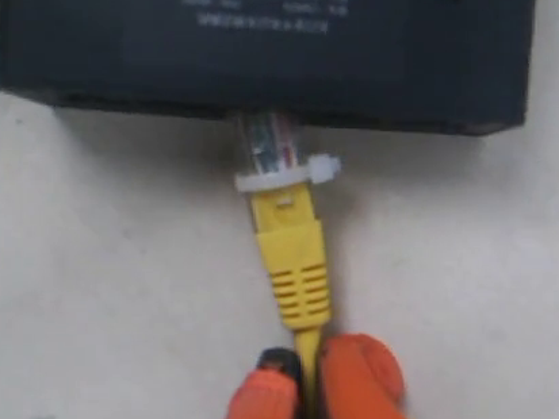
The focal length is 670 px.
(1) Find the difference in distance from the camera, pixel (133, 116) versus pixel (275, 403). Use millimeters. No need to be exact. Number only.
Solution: 33
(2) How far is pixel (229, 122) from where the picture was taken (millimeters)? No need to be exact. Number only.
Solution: 126
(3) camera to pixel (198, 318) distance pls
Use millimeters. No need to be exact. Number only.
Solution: 127
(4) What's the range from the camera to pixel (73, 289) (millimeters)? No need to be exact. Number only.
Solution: 127
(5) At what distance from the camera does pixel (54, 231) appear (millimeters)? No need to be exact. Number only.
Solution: 127
